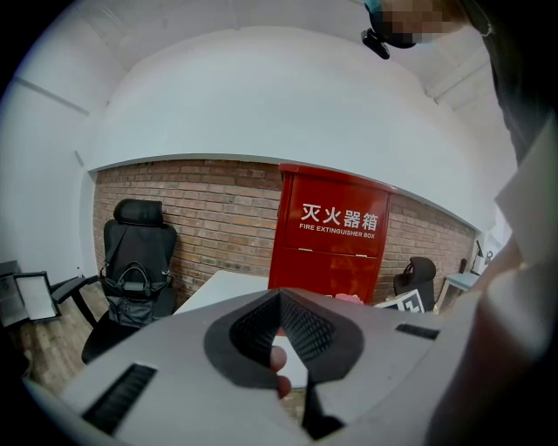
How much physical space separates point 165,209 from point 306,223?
986 millimetres

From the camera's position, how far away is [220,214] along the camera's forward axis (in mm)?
778

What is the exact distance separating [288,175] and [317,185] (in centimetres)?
8.2

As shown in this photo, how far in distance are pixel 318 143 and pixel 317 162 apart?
109 millimetres

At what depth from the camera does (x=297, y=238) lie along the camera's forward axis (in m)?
0.341

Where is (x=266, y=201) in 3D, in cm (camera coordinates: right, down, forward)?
(-7.1, -13.2, 77.9)

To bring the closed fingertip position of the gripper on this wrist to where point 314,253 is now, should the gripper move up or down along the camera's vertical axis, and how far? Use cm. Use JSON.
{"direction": "down", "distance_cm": 2.5}

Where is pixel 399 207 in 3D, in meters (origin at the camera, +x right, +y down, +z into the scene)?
(0.922, -0.121, 0.789)

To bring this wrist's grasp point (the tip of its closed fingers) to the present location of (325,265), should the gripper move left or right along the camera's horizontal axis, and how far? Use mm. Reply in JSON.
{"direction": "right", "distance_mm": 122}

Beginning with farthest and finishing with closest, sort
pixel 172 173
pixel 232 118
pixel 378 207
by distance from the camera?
pixel 172 173
pixel 232 118
pixel 378 207

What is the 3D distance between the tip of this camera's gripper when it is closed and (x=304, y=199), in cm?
26.0

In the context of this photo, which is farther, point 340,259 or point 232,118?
point 232,118

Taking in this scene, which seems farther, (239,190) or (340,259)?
(239,190)

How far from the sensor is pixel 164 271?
622 millimetres

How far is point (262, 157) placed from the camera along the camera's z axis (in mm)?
631

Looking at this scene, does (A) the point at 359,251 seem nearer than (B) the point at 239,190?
Yes

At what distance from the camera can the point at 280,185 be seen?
0.774 m

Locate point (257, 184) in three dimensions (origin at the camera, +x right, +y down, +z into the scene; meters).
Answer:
(-0.124, -0.239, 0.772)

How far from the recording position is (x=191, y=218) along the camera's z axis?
0.777 metres

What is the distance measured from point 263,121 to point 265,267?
844 millimetres

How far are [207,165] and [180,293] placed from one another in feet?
3.171

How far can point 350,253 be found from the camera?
336mm

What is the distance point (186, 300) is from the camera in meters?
0.808

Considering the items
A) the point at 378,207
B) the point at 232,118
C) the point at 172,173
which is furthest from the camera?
the point at 172,173

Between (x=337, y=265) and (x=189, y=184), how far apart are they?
94.7cm

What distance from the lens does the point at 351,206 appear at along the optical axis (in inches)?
12.89

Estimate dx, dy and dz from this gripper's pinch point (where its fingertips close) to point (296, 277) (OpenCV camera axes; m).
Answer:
(0.041, 0.094, 0.234)
